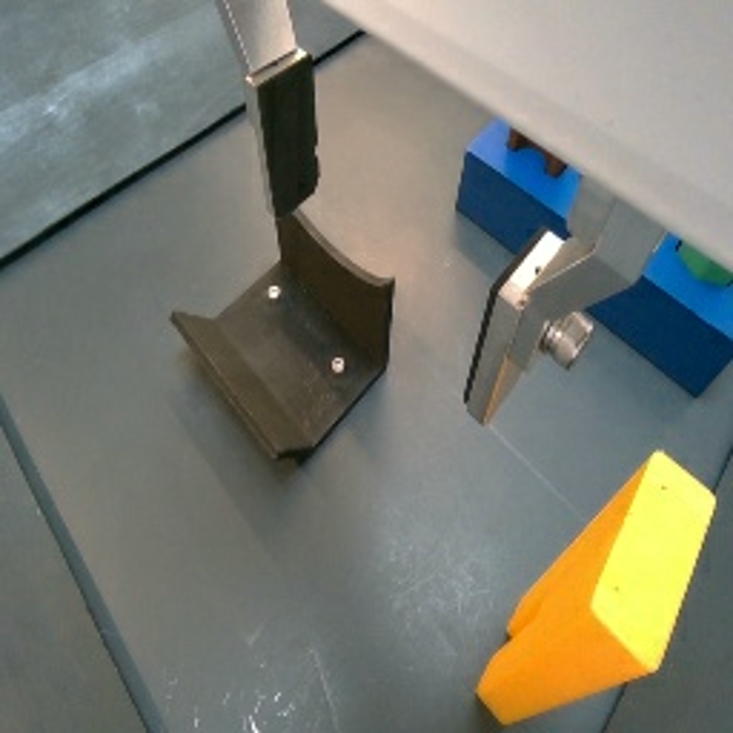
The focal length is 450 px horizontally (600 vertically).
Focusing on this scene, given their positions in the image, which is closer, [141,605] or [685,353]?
[141,605]

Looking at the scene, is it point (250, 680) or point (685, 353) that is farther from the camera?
point (685, 353)

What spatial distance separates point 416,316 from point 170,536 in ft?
0.72

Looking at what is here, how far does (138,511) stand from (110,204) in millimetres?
245

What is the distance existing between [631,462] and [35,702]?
36.9 centimetres

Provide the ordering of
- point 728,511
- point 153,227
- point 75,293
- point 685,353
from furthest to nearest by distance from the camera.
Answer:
point 153,227
point 75,293
point 685,353
point 728,511

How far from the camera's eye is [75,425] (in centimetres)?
32.2

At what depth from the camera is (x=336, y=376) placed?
0.34 meters

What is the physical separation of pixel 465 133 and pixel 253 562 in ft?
1.26

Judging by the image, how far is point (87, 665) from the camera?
0.786 feet

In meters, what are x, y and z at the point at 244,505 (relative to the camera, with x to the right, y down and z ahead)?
(-0.076, 0.070, 0.298)

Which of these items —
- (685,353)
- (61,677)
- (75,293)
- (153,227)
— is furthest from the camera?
(153,227)

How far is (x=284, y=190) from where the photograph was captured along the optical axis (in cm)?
16.9

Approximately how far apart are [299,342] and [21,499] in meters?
0.20

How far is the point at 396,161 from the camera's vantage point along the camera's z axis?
0.45m

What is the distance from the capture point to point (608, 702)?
250 mm

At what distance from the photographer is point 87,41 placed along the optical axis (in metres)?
0.41

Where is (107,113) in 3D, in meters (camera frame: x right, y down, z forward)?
(-0.238, -0.181, 0.420)

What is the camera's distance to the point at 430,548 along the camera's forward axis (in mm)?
286

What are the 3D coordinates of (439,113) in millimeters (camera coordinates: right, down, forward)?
(89, -208, 488)

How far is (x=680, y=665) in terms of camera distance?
0.24 m

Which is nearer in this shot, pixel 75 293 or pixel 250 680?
pixel 250 680

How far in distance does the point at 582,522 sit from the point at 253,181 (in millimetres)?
361
